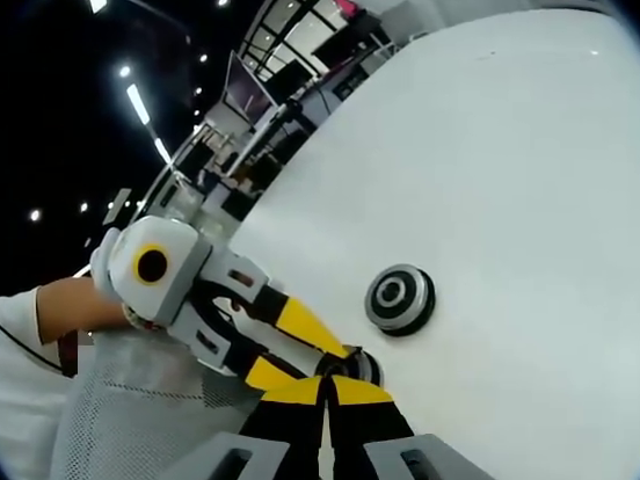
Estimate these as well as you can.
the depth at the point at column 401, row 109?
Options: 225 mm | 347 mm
347 mm
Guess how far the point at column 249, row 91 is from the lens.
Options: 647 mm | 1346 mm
647 mm
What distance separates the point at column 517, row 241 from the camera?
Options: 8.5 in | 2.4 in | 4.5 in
4.5 in
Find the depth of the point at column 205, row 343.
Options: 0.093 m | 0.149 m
0.149 m
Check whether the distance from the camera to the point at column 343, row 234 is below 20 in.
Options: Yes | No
Yes
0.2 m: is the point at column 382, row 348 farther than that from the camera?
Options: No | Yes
No
